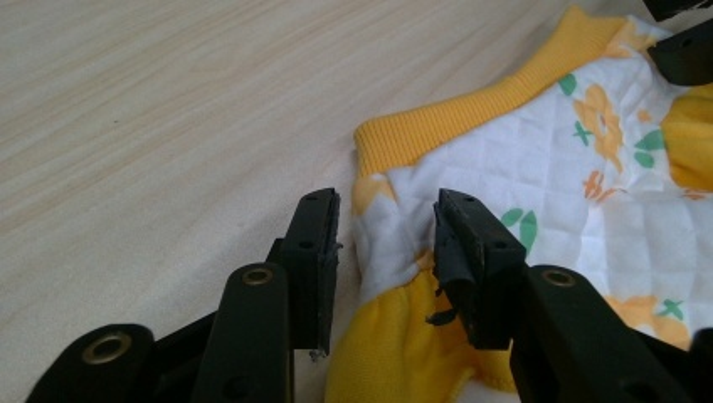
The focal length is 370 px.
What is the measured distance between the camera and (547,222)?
0.315ft

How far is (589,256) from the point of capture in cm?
10.1

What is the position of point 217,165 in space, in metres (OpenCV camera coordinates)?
(-0.050, -0.013, 0.132)

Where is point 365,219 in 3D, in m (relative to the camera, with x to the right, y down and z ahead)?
(0.002, 0.005, 0.100)

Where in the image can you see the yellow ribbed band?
(471,126)

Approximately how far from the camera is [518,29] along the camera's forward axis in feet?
0.55

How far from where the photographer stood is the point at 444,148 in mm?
102

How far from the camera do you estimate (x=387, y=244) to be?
0.314 ft

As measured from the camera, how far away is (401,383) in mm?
84

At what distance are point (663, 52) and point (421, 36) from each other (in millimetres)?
91

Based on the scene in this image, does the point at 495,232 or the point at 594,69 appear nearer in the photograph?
the point at 495,232

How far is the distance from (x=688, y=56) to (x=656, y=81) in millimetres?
13

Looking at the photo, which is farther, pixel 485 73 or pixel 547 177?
pixel 485 73

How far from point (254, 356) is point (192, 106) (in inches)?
4.58

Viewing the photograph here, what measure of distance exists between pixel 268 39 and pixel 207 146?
5.6cm

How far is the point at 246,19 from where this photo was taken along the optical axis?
0.16 m

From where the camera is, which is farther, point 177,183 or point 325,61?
point 325,61

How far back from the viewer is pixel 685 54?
131 millimetres
